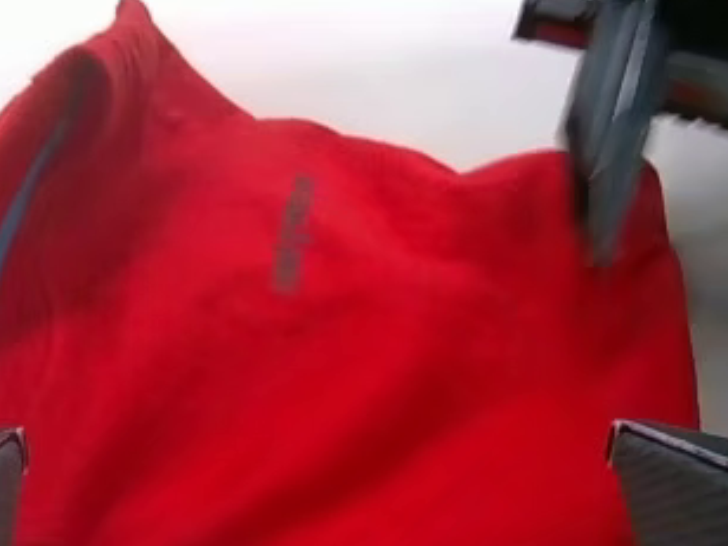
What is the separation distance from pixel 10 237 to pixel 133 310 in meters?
0.04

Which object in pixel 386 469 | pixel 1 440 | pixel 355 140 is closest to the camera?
pixel 1 440

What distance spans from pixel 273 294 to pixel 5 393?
65 mm

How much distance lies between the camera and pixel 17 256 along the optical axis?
8.57 inches

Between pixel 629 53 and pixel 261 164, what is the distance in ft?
0.34

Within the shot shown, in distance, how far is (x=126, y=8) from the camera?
294mm

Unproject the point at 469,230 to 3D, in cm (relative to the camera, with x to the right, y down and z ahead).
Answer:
(2.6, -1.1, 25.0)

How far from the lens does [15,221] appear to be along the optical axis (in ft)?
0.70

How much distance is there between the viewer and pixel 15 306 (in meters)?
0.21

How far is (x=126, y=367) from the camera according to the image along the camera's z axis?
19.5 cm

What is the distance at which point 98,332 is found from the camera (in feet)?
0.69

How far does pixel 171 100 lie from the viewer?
0.929 feet

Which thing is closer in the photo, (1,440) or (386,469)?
(1,440)

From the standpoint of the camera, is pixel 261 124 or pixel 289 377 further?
pixel 261 124

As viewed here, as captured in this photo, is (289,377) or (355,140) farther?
(355,140)

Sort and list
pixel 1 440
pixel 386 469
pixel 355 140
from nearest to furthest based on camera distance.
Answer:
pixel 1 440 < pixel 386 469 < pixel 355 140

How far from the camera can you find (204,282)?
22.1cm

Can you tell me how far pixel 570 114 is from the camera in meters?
0.22

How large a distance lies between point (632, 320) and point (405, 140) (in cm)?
12.8

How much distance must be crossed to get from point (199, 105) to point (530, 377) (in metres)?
0.14

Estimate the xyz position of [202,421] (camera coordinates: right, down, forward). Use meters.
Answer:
(-0.034, 0.031, 0.189)

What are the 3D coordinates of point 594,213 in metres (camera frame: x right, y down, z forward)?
(0.047, -0.012, 0.207)

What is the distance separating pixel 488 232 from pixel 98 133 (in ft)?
0.34
